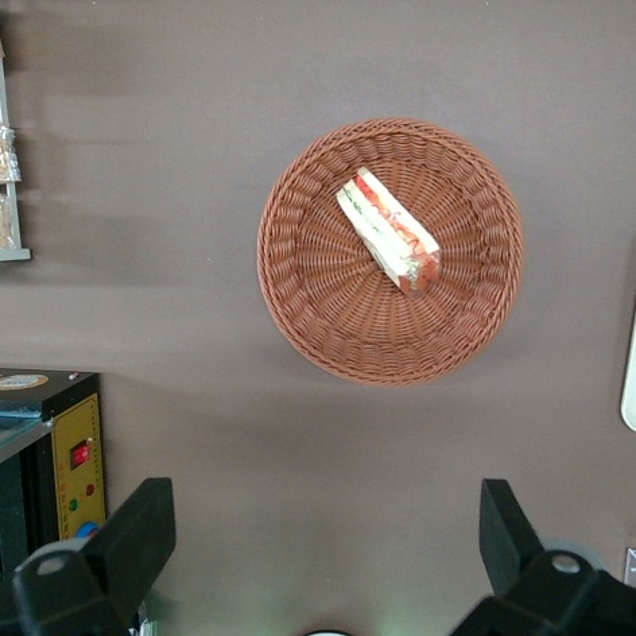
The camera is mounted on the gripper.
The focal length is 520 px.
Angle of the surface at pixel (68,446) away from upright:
0°
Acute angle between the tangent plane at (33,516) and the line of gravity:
56°
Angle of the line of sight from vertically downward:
12°
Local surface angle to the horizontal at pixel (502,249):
59°
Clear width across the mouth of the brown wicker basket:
27 cm
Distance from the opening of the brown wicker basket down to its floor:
5 cm
